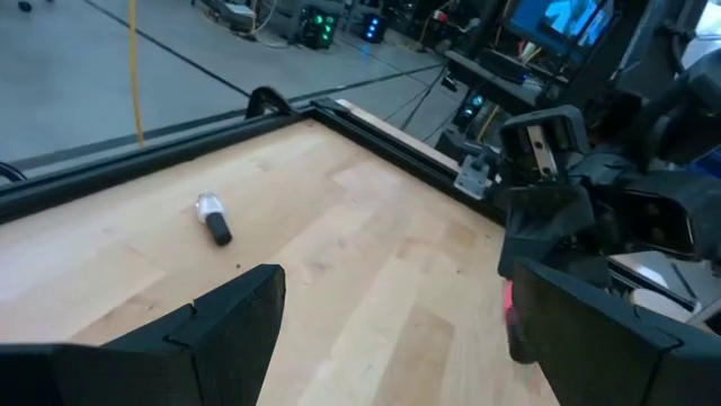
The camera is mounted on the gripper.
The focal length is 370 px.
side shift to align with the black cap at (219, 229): 14.2 centimeters to the left
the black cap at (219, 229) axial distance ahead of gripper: 20.8 centimeters
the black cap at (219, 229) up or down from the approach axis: down
